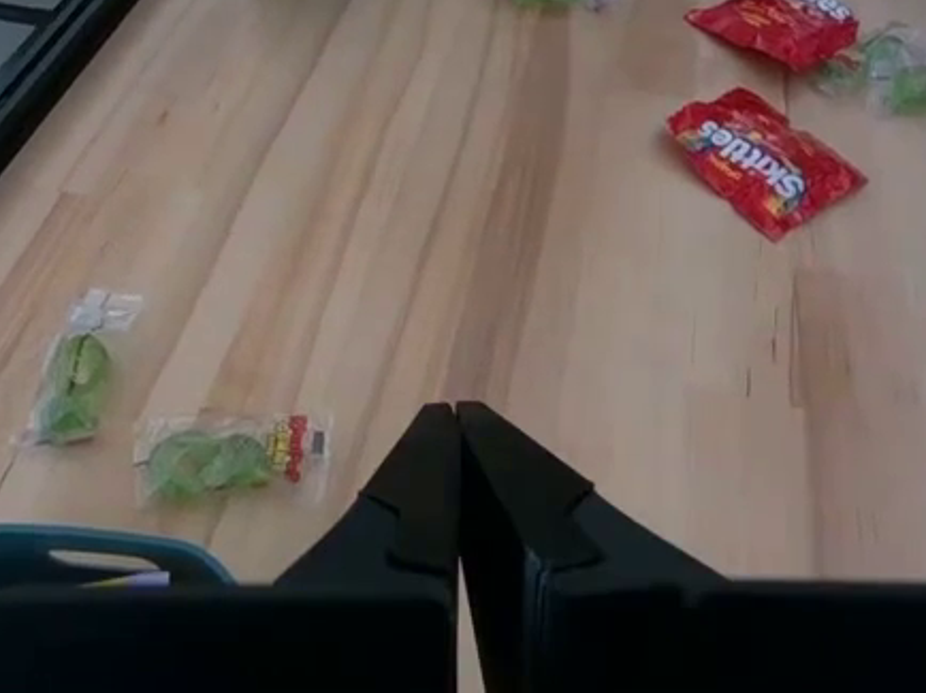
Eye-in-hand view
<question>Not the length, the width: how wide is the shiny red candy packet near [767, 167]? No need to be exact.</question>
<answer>80 millimetres</answer>
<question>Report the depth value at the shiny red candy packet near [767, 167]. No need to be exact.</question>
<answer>327 millimetres</answer>
